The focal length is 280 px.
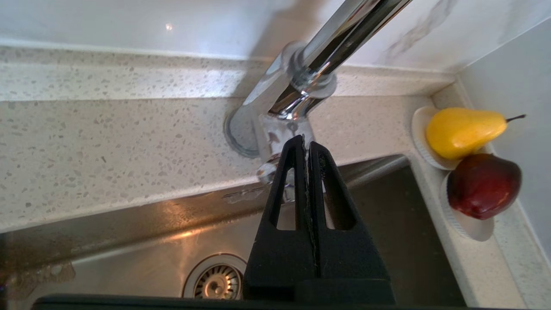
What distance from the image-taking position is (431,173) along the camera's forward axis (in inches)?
16.17

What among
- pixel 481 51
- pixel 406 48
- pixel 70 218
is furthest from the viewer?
pixel 481 51

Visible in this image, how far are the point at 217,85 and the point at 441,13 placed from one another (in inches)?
9.53

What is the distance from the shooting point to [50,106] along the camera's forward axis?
0.21 meters

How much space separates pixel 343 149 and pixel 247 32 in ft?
0.60

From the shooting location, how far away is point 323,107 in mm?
355

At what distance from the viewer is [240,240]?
1.457 ft

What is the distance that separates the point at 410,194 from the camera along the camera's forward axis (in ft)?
1.39

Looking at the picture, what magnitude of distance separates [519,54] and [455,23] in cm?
16.1

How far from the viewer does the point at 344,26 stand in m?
0.16

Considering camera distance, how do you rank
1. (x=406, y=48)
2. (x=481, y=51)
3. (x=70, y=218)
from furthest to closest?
(x=481, y=51)
(x=406, y=48)
(x=70, y=218)

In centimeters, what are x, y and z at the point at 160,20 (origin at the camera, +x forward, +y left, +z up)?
(18.5, 7.7, 9.2)

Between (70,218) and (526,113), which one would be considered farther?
(526,113)

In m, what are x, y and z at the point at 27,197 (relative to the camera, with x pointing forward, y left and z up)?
(0.187, 0.168, -0.026)

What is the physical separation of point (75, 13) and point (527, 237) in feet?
1.88

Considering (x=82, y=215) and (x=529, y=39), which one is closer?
(x=82, y=215)

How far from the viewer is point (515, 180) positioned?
356mm

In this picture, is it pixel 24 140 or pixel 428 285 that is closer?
pixel 24 140

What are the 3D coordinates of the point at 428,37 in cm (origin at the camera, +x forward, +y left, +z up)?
(32.6, -18.0, 14.3)

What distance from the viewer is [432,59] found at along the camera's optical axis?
0.39m

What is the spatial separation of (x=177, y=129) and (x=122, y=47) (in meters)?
0.08

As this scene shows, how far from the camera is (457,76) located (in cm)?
46.0

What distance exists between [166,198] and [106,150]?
0.195 feet
